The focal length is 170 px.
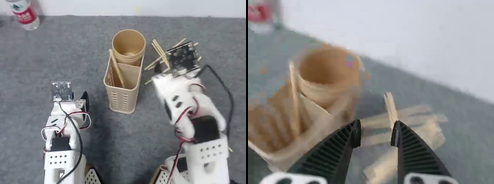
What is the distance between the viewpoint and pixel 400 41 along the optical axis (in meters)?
0.469

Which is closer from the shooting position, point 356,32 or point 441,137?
point 441,137

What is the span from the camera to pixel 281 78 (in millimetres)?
415

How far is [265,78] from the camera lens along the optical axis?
40.9 cm

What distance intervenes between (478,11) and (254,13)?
22.36 inches

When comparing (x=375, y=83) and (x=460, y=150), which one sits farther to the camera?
(x=375, y=83)

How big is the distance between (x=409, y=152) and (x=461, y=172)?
314 millimetres

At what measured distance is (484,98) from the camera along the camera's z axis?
488 mm

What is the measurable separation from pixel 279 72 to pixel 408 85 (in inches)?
13.10

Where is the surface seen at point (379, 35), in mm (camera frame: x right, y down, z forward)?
(26, -153, 476)

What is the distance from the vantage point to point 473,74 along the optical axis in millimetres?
469

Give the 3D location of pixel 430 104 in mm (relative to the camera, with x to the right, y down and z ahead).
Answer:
(153, 34, 444)

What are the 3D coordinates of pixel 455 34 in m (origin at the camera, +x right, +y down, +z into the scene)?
(0.201, -0.135, 0.415)

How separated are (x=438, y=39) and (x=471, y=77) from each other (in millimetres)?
146

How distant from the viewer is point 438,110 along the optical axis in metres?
0.434

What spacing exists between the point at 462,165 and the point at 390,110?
18.2 cm

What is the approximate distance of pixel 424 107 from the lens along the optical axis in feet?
1.428

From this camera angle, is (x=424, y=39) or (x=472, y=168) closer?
(x=472, y=168)

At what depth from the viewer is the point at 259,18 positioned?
19.73 inches

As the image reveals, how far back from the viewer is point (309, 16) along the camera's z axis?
50.6 cm

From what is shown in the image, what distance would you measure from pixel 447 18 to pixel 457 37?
0.170 feet
